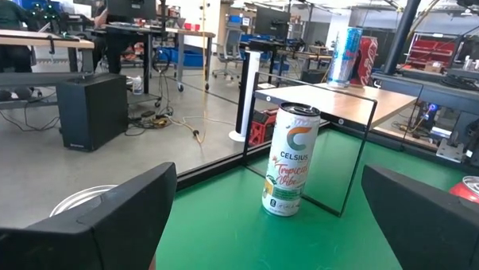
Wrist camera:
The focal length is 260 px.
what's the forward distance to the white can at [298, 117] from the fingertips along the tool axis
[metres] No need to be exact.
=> around 0.20 metres
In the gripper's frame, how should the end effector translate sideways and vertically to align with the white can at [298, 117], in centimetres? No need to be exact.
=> right 5 centimetres / down 4 centimetres
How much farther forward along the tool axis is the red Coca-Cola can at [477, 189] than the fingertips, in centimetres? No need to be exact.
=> around 22 centimetres
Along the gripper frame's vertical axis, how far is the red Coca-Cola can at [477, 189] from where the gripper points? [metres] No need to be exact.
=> down 0.15 metres
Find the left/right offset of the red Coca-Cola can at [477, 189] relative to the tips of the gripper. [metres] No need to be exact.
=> right 0.32 metres
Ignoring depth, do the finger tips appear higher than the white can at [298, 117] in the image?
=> no
